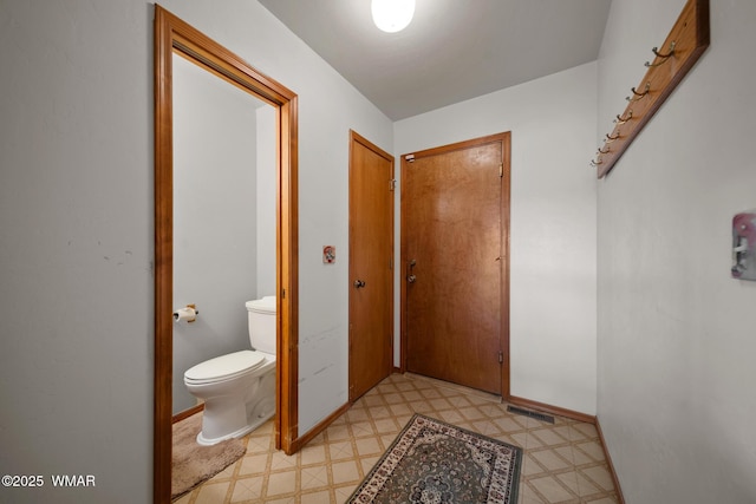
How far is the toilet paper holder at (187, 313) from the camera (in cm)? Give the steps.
Edges: (172, 313), (198, 313)
True size ≈ 19.1 cm
Apparent size = 198 - 172 = 26 px
Focal length ≈ 270 px
Distance = focal length · true size / apparent size = 270 · 19.1 / 26 = 198.3 cm
